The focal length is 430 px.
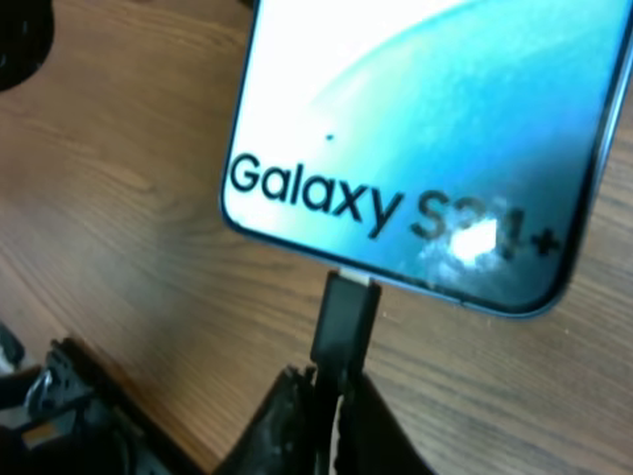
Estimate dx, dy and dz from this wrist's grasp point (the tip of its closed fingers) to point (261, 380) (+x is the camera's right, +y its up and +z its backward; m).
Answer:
(-0.048, -0.082, -0.255)

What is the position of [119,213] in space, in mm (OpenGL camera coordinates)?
(-205, 25, -454)

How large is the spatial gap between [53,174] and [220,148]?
273 mm

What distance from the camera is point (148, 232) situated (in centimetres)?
42.9

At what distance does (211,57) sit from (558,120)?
0.381 meters

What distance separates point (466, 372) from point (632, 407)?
0.287 feet

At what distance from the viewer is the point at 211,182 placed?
38.6 centimetres

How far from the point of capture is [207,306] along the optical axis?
15.10 inches

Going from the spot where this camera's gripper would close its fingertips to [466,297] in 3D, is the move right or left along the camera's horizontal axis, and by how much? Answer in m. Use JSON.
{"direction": "right", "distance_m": 0.022}

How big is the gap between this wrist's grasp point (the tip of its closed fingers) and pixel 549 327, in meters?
0.198

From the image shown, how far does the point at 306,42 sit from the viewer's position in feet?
0.288

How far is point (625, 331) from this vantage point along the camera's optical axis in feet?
0.731

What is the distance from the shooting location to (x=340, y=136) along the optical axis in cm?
8.4

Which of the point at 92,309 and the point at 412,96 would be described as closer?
the point at 412,96

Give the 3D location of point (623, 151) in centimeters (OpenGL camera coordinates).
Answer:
(16.9, 4.7, -22.6)

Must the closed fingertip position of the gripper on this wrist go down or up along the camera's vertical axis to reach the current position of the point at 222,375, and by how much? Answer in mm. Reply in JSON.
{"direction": "down", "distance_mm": 84}

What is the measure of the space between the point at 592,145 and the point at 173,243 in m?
0.388

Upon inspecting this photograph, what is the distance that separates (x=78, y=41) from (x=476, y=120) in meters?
0.571

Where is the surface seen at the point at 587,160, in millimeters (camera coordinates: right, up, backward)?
(42, 12, -64)

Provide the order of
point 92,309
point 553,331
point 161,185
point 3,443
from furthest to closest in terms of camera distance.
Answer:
1. point 92,309
2. point 161,185
3. point 3,443
4. point 553,331

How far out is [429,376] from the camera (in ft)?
0.912

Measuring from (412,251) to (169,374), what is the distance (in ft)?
1.264

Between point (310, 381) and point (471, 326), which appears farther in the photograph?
point (471, 326)

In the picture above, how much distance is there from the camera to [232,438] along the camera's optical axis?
365mm

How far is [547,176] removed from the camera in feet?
0.220

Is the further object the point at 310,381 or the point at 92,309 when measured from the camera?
the point at 92,309

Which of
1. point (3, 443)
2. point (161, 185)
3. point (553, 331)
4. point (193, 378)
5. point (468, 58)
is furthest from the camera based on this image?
point (161, 185)
